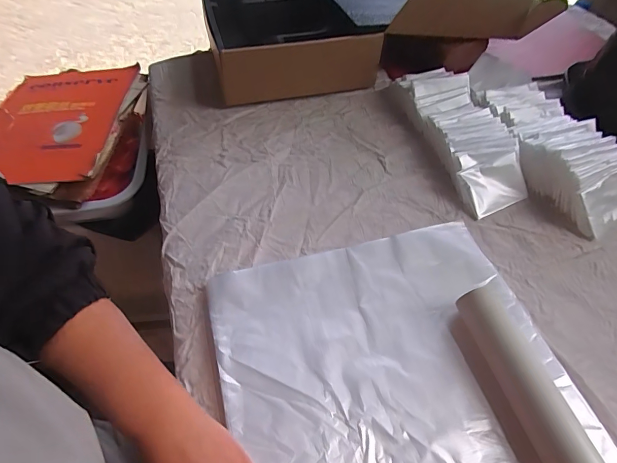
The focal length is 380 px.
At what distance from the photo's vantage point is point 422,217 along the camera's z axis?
493 millimetres

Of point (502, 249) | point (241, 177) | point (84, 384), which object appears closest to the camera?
point (84, 384)

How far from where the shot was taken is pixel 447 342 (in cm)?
38.5

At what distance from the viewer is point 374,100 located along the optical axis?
646 millimetres

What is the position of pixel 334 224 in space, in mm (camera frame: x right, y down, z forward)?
(31, -8, 473)

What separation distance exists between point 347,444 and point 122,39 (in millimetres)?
2058

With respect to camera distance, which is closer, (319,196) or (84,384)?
(84,384)

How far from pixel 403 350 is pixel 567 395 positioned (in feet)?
0.470

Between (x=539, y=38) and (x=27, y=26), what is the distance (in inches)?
82.71

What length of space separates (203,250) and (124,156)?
0.371 m

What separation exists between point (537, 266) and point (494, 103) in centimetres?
25.1

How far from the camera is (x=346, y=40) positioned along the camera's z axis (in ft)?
1.925

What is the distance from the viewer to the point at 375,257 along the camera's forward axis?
435 millimetres

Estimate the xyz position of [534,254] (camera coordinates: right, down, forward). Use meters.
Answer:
(0.263, 0.027, 0.466)

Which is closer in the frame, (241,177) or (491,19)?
(241,177)

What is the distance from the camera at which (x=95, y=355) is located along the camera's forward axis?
277mm

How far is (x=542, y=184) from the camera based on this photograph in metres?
0.522

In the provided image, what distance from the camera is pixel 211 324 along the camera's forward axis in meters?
0.374

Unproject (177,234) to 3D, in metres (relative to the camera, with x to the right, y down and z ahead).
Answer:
(-0.163, 0.004, 0.461)

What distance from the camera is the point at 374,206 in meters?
0.498

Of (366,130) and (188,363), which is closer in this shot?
(188,363)

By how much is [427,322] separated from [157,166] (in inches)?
16.41

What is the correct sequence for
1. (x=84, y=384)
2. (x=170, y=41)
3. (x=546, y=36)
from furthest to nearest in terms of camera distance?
(x=170, y=41) > (x=546, y=36) > (x=84, y=384)
